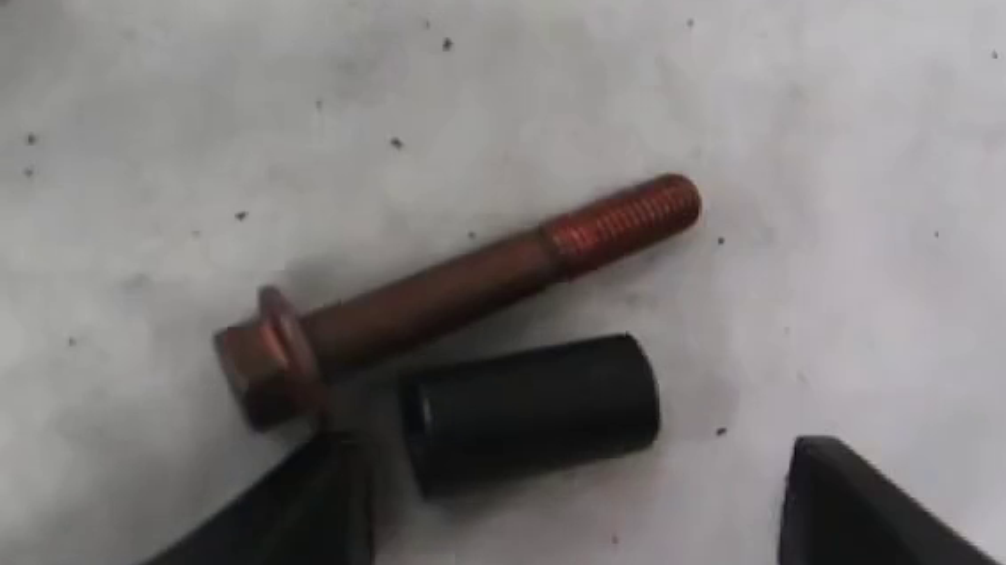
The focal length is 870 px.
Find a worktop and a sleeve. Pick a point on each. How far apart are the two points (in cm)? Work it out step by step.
Worktop: at (889, 86), depth ≈ 16.6 cm
Sleeve: at (528, 411), depth ≈ 12.1 cm
Difference across the image ≈ 8.5 cm
Depth difference = 16.6 - 12.1 = 4.5 cm
Total distance = √(difference across the image² + depth difference²) = √(8.5² + 4.5²) = 9.6 cm
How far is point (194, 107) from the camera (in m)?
0.124
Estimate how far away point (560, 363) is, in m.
0.126
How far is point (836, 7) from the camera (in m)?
0.163
